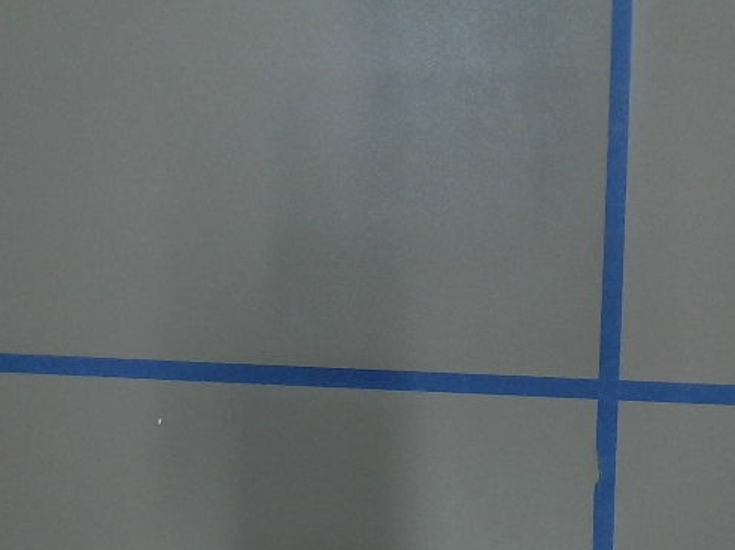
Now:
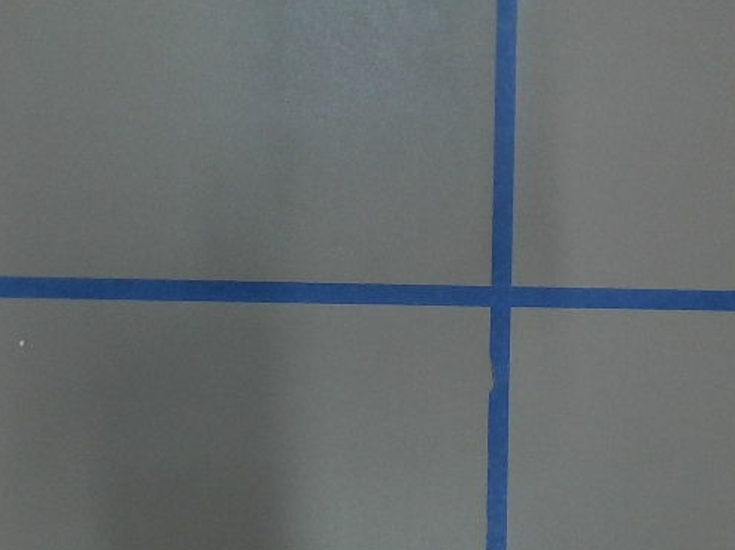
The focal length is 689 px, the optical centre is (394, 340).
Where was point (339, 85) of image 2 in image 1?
[455, 186]
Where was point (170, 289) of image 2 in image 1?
[294, 375]
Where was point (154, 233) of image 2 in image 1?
[281, 322]
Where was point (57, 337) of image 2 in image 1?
[191, 416]
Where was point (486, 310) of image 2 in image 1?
[594, 403]
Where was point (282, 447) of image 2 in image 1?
[393, 528]
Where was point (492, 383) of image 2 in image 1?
[598, 474]
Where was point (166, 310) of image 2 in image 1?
[289, 394]
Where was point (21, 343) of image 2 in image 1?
[159, 421]
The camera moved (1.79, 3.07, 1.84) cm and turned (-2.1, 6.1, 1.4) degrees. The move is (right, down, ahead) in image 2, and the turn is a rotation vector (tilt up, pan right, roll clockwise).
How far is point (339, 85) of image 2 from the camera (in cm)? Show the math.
In image 1: (455, 186)
Lens distortion: small
With the camera's turn undone = (455, 186) rotated by (2.1, -6.1, -1.4) degrees = (378, 159)
Disparity in y = 159 - 85 = 74 px
Pixels from centre = 159 - 340 = -181 px
Depth = (focal length * move down - pixels from centre * move ahead) / disparity = (689 * 3.07 - (-181) * 1.84) / 74 = (2115.23 - (-333.04)) / 74 = 2448.27 / 74 = 33.1 cm
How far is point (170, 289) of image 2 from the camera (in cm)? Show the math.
In image 1: (294, 375)
Lens distortion: small
With the camera's turn undone = (294, 375) rotated by (2.1, -6.1, -1.4) degrees = (218, 354)
Disparity in y = 354 - 289 = 65 px
Pixels from centre = 354 - 340 = 14 px
Depth = (focal length * move down - pixels from centre * move ahead) / disparity = (689 * 3.07 - 14 * 1.84) / 65 = (2115.23 - 25.76) / 65 = 2089.47 / 65 = 32.1 cm
